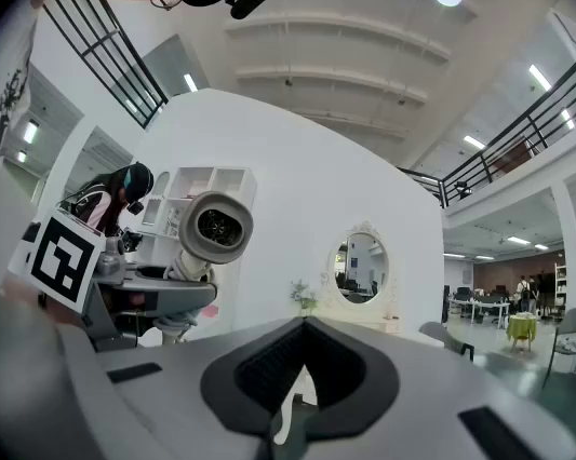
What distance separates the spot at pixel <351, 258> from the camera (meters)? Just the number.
1.20
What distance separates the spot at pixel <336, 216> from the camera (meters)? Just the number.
1.27
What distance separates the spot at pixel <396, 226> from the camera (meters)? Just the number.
1.21
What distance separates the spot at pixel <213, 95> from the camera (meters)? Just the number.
1.80
